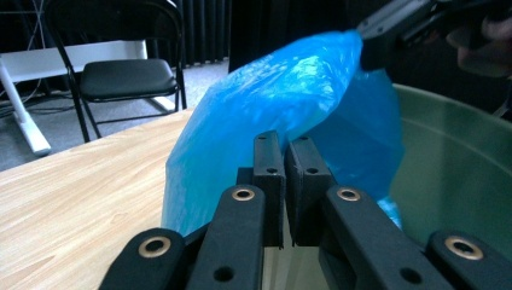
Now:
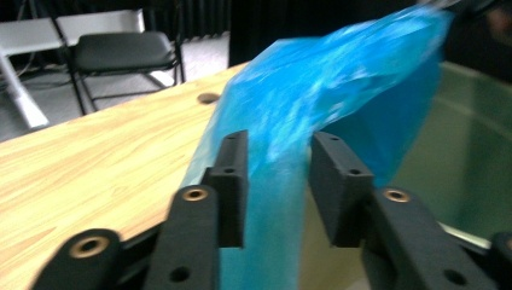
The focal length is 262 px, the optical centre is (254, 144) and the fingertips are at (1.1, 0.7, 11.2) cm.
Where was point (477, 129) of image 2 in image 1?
[449, 148]
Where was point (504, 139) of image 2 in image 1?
[478, 160]
